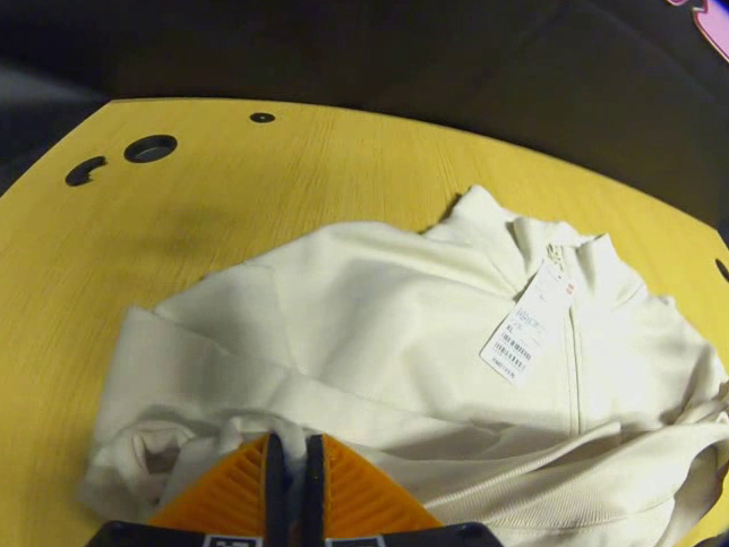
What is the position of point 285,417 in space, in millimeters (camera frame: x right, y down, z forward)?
(-33, 74, 148)

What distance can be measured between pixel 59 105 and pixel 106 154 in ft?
0.564

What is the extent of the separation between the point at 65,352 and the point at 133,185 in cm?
19.1

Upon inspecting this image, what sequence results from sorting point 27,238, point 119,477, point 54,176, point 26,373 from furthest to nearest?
point 54,176 > point 27,238 > point 26,373 > point 119,477

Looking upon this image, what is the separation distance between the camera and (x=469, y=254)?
261 millimetres

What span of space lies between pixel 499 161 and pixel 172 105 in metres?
0.427

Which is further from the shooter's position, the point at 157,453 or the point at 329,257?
the point at 329,257

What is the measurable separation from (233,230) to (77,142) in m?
0.301

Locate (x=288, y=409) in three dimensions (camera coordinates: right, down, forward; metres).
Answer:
(-0.033, 0.071, 0.153)

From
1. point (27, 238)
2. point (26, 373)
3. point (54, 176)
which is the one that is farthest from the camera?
point (54, 176)

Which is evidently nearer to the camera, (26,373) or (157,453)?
(157,453)

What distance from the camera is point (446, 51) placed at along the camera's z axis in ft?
1.010

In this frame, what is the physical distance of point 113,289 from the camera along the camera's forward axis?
0.696 ft

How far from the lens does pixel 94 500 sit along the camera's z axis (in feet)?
0.343

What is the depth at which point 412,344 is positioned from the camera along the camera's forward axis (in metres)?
0.208

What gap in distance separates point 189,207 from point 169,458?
0.222 m

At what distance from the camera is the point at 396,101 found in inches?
15.40

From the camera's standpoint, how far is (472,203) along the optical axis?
0.310 m

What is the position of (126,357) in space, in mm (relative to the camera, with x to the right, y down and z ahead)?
(-125, 51, 157)

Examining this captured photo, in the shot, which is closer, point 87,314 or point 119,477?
point 119,477

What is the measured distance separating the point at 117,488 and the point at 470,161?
440 mm

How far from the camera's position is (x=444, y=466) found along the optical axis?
0.143 m

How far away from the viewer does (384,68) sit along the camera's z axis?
341mm
